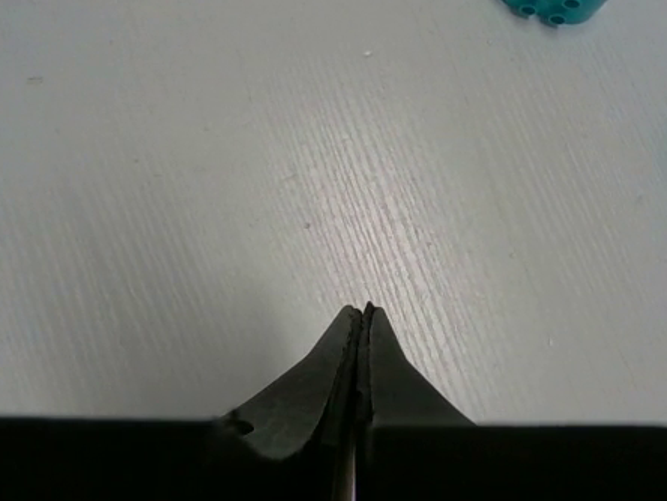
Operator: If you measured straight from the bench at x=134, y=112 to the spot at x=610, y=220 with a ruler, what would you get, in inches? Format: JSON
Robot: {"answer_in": 9.3}
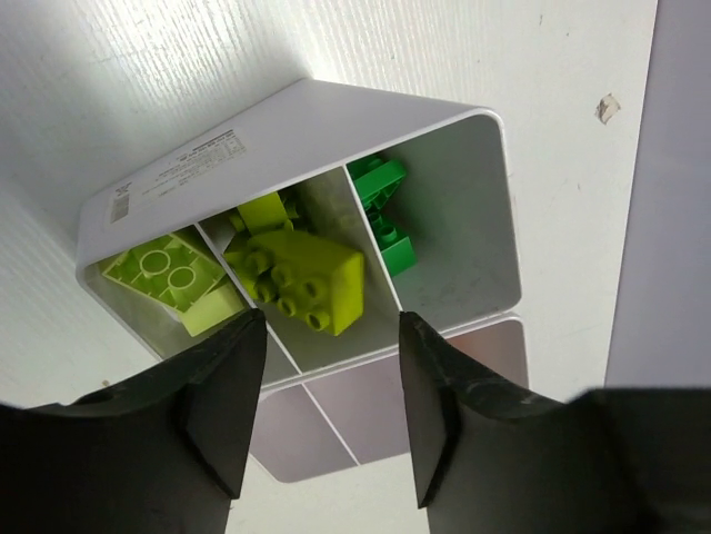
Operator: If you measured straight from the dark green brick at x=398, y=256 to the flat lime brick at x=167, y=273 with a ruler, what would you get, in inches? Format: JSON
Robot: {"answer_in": 4.4}
